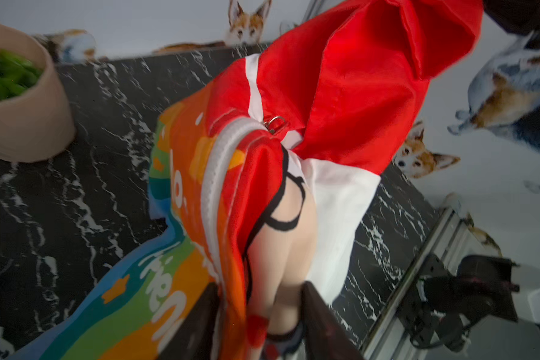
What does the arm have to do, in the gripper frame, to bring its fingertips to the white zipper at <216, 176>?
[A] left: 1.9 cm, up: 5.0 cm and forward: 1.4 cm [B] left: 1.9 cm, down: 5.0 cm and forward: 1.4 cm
[A] left: 1.9 cm, up: 5.0 cm and forward: 1.4 cm

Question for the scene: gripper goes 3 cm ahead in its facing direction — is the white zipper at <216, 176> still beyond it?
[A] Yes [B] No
[B] No

